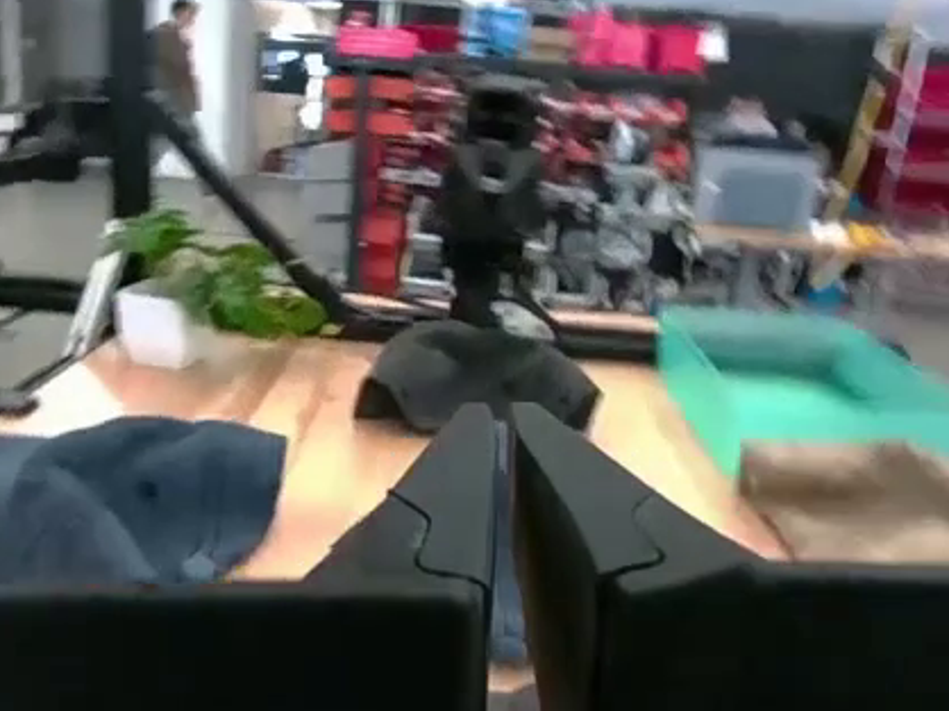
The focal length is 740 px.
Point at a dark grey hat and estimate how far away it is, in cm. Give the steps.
Position in the image: (450, 362)
Endpoints: (368, 375), (584, 375)
Apparent size = 584 - 368 = 216 px
Real size: about 17.3 cm
Distance = focal length * real size / apparent size = 740 * 17.3 / 216 = 59.3 cm
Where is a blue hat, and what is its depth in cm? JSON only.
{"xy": [91, 507], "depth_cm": 33.6}
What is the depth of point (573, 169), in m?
2.354
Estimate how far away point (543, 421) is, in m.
0.095
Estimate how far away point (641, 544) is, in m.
0.063
